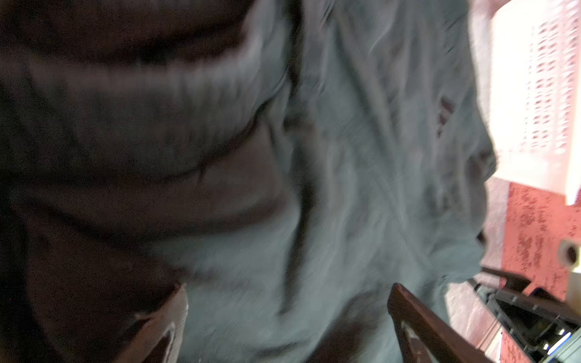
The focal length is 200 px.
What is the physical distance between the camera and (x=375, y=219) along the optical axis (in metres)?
0.17

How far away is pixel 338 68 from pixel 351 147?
53mm

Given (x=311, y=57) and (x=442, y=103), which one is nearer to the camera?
(x=311, y=57)

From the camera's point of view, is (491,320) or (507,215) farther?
(507,215)

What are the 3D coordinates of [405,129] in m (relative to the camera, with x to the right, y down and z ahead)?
(0.110, -0.045, 0.191)

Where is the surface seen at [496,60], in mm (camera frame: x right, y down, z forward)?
(370, -199, 362)

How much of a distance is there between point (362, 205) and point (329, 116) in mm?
71

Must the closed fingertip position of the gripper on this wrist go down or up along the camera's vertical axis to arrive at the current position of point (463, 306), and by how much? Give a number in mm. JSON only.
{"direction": "down", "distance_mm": 178}

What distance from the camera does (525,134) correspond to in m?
0.37

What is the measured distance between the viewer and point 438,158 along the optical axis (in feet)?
0.80

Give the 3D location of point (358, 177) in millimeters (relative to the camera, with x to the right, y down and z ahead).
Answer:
(56, -2, 163)

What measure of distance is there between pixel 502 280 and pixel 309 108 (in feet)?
1.20

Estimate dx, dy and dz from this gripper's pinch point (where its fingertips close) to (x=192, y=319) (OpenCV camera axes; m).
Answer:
(-0.051, 0.020, 0.017)

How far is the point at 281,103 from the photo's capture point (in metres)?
0.12

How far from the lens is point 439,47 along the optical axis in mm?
240

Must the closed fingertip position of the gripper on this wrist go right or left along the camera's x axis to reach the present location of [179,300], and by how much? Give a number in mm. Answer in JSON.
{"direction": "left", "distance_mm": 46}

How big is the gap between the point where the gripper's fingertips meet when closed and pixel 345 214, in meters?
0.08

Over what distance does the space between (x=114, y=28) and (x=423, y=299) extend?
1.093 feet

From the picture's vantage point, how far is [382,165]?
172 mm

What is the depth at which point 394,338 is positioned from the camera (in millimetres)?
193

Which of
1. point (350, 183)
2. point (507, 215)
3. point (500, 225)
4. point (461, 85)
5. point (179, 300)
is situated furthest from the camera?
point (507, 215)

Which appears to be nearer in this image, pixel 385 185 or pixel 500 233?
pixel 385 185

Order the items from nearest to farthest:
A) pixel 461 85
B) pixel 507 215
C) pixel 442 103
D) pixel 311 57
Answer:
pixel 311 57
pixel 442 103
pixel 461 85
pixel 507 215

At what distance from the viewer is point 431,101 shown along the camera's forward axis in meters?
0.23

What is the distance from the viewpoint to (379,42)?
16.7cm

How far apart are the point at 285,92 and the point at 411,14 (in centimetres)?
17.2

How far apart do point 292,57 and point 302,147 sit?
0.05 meters
